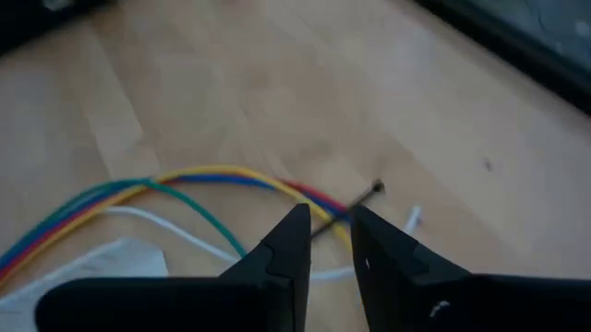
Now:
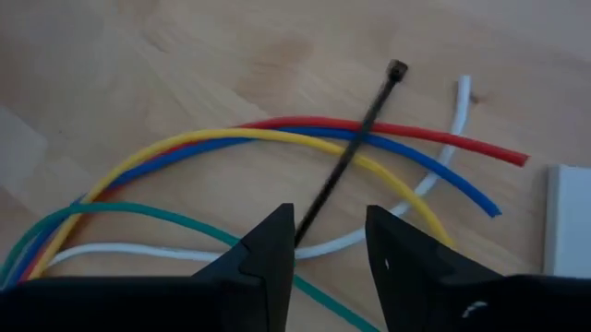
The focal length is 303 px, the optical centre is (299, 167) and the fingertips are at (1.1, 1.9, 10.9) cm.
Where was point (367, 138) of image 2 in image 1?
[346, 217]
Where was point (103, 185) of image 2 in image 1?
[172, 176]
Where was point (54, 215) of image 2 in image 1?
[123, 182]
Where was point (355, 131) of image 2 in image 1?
[340, 210]
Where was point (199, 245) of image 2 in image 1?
[222, 246]
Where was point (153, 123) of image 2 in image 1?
[221, 155]
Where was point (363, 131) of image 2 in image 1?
[345, 211]
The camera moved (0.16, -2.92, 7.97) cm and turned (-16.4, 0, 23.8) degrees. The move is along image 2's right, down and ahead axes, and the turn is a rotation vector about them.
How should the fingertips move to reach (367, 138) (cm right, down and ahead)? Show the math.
Match in image 1: (346, 217)
Lens distortion: small
With the camera's turn undone = (346, 217) rotated by (16.4, 0, -23.8) degrees = (344, 109)
Parallax in y = 109 − 138 = -29 px
Pixels from centre = 109 − 167 = -58 px
Depth = (focal length × move down − pixels from centre × move ahead) / parallax = (303 × (-2.92) − (-58) × 7.97) / (-29) = (-884.76 − (-462.26)) / (-29) = -422.5 / (-29) = 14.6 cm
Right of the camera = (x − centre x) × depth / focal length = (367 − 299) × 14.6 / 303 = 3.3 cm
Down from the camera = (y − centre y) × depth / focal length = (138 − 167) × 14.6 / 303 = -1.4 cm
From the fingertips = (right, down, depth) − fingertips = (3.3, -1.4, 14.6) − (1.1, 1.9, 10.9) = (2.2, -3.3, 3.7) cm
If I closed now, would that point be between the fingertips? no
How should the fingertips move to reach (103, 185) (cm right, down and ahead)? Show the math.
Match in image 1: (172, 176)
Lens distortion: small
With the camera's turn undone = (172, 176) rotated by (16.4, 0, -23.8) degrees = (168, 142)
Parallax in x = 168 − 103 = 65 px
Pixels from centre = 168 − 299 = -131 px
Depth = (focal length × move right − pixels from centre × move ahead) / parallax = (303 × 0.16 − (-131) × 7.97) / 65 = (48.48 − (-1044.07)) / 65 = 1092.55 / 65 = 16.8 cm
Right of the camera ≈ -11.0 cm
Down from the camera ≈ 1.1 cm
From the fingertips = (right, down, depth) − fingertips = (-11.0, 1.1, 16.8) − (1.1, 1.9, 10.9) = (-12.1, -0.8, 5.9) cm
If I closed now, would that point be between the fingertips? no
